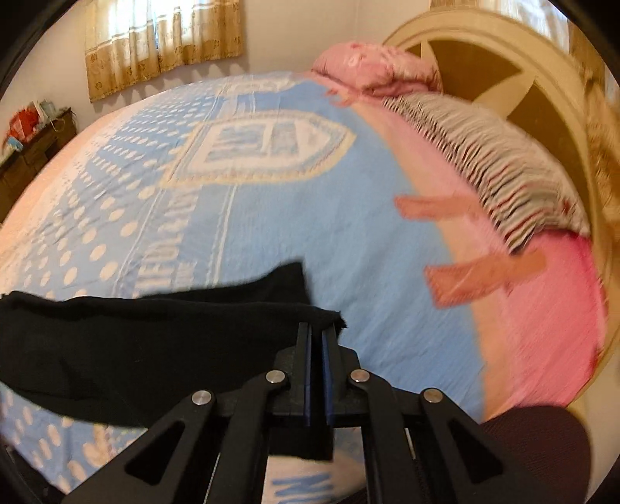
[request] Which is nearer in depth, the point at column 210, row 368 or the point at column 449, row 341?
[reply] point at column 210, row 368
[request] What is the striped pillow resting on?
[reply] the bed
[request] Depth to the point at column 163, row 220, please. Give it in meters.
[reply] 0.264
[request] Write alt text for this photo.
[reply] A gripper holds a piece of dark fabric over a bed with a patterned cover and pillows.
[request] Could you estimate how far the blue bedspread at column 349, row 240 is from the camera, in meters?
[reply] 0.253
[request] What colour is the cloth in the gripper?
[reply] black
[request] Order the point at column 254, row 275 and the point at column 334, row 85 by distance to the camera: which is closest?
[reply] point at column 254, row 275
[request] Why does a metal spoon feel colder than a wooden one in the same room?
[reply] Metal conducts heat away from your hand faster than wood does.
